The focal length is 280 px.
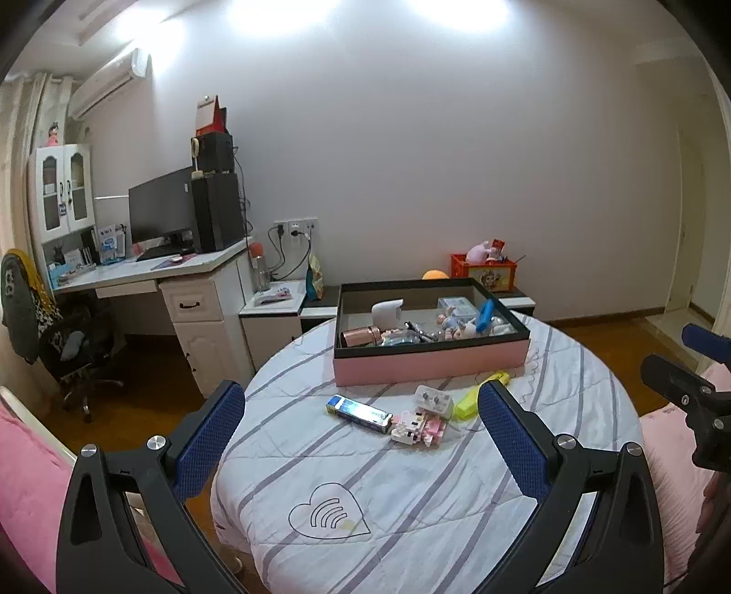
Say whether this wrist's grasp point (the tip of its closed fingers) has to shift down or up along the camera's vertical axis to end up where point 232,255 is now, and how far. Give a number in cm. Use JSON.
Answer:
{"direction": "up", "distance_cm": 24.7}

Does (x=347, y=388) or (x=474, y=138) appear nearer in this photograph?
(x=347, y=388)

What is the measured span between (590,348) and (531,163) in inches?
50.75

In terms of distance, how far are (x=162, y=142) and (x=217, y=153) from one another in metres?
0.665

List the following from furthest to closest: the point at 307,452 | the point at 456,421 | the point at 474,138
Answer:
the point at 474,138, the point at 456,421, the point at 307,452

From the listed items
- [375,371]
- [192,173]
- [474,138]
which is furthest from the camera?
[474,138]

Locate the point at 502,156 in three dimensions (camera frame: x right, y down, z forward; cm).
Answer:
(82.6, -82.2, 130.6)

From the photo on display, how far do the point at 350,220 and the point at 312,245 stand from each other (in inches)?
9.85

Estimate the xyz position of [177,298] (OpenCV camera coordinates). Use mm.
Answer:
(-787, -12, 1050)

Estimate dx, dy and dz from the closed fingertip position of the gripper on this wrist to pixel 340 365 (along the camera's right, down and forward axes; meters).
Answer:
(-0.023, 0.048, 0.224)

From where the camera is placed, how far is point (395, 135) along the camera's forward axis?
1.288 metres

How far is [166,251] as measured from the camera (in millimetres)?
1302

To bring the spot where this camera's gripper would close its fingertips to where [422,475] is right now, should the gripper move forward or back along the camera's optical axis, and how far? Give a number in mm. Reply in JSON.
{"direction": "forward", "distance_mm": 97}

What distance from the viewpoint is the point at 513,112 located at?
1.188 meters

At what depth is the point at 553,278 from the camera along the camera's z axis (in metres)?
1.580

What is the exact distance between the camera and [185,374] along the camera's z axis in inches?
58.44

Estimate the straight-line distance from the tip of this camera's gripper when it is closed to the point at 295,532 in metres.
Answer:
0.175

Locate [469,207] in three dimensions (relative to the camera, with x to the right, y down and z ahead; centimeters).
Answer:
(62.2, -52.3, 143.1)

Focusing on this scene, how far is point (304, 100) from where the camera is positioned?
1.204 metres

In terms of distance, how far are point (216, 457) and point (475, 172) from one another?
164.3cm

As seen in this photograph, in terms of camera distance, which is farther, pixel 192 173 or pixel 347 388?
pixel 192 173

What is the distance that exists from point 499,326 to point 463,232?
1247 millimetres

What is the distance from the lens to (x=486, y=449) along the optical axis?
0.244 meters

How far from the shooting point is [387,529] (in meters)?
0.176

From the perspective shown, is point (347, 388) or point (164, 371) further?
point (164, 371)

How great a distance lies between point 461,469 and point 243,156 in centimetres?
163.1

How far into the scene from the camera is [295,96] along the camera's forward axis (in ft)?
3.909
